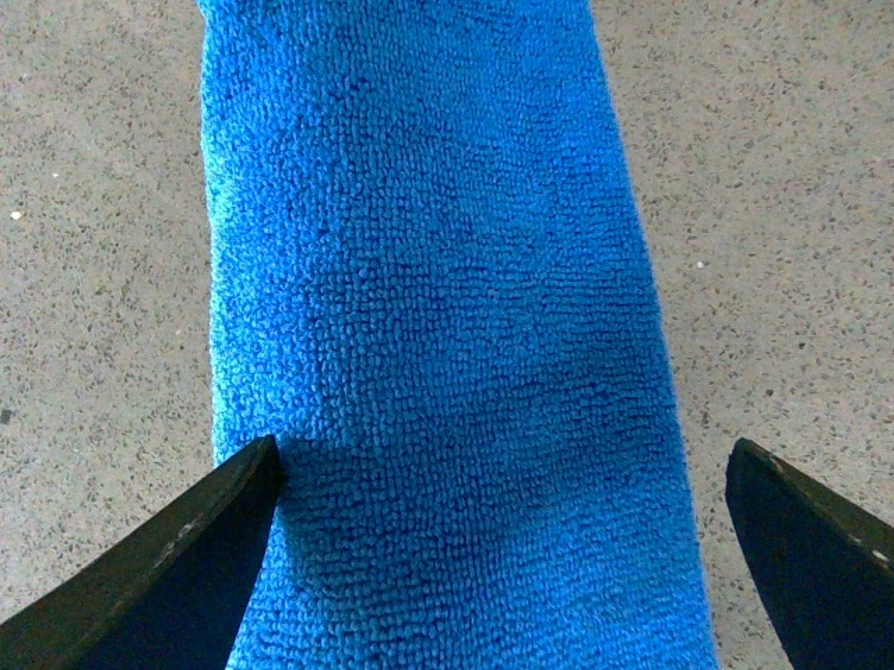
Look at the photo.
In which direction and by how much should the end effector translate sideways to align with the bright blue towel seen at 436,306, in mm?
left: 11 mm
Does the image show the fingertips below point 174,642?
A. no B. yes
A
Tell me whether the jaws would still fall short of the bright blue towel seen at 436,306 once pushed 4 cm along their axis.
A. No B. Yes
A
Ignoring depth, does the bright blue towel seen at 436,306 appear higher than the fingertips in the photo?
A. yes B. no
A
